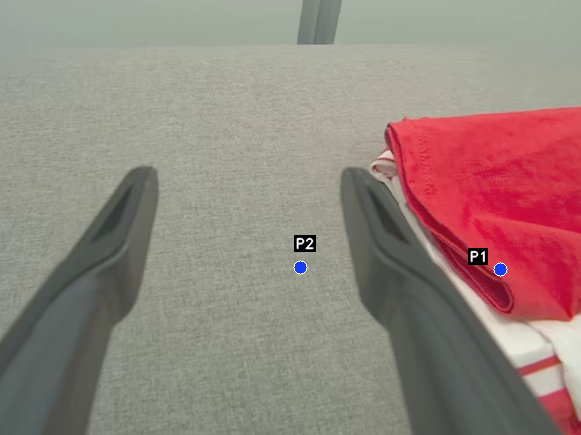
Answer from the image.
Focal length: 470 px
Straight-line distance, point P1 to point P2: 9.4 cm.
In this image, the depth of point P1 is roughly 23.5 cm.
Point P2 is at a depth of 23.4 cm.
